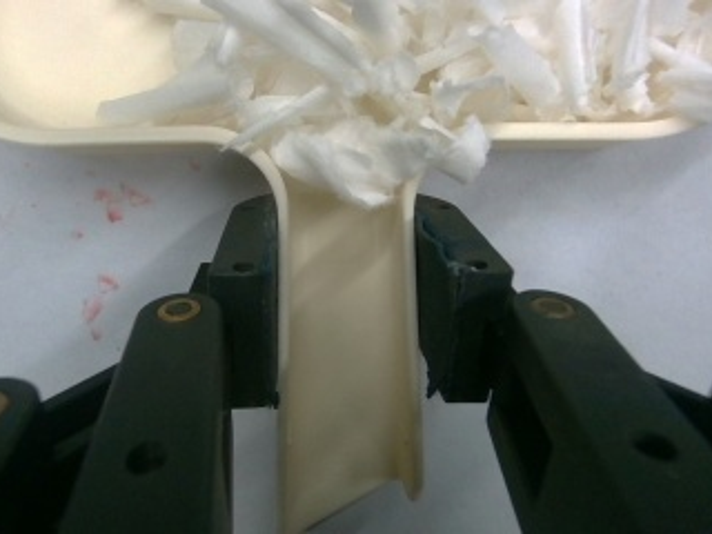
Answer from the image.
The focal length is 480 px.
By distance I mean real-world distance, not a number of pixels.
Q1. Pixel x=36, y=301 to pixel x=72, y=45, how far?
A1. 0.06 m.

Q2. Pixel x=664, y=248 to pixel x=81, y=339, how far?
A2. 0.14 m.

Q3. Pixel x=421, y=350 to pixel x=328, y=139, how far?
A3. 0.04 m.

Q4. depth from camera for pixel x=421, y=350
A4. 0.09 m.

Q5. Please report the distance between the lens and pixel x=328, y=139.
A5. 0.08 m.

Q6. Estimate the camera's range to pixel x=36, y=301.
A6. 0.11 m.

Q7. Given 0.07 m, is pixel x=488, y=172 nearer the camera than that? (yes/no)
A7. No.

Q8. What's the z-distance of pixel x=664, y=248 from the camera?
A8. 0.12 m.

